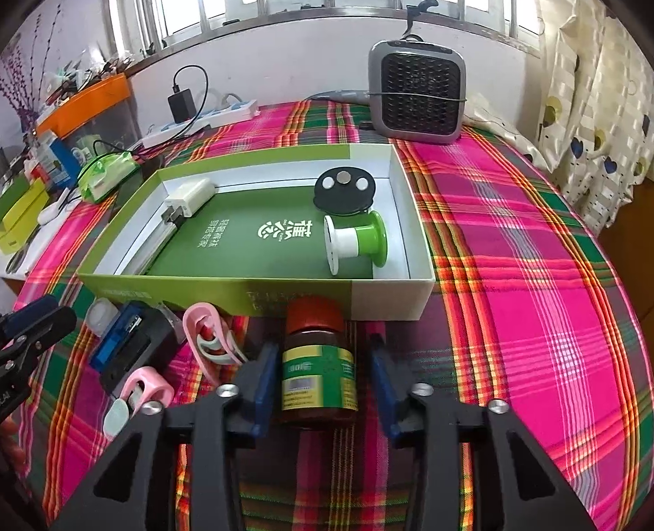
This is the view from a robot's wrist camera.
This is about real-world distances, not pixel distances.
* **spatial distance the point at (x=178, y=156) to the point at (x=286, y=53):** 0.320 m
* **point-to-point distance the point at (x=209, y=232)–the point at (x=198, y=285):** 0.087 m
* **depth reading for the point at (x=397, y=468):** 0.085 m
* **camera depth of the point at (x=483, y=451):** 0.053 m
